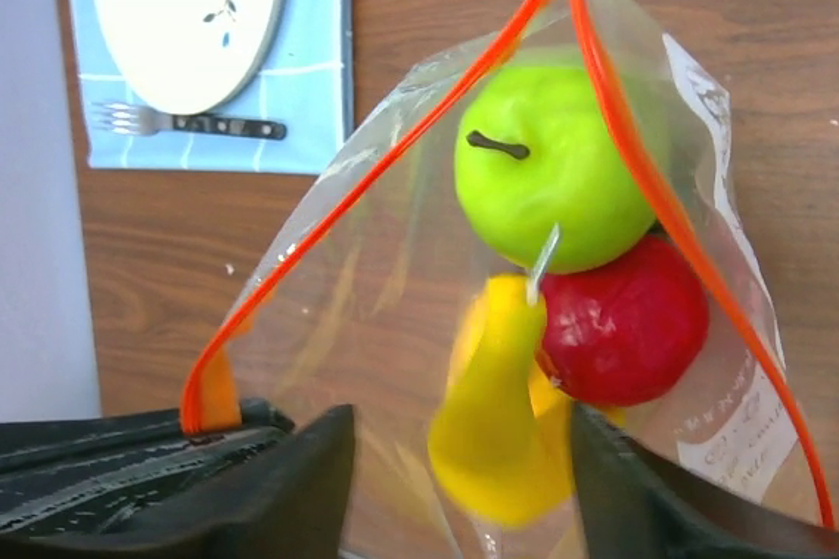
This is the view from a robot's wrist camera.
Would you mind estimating how wide the green apple is?
a. 5 cm
b. 11 cm
Answer: a
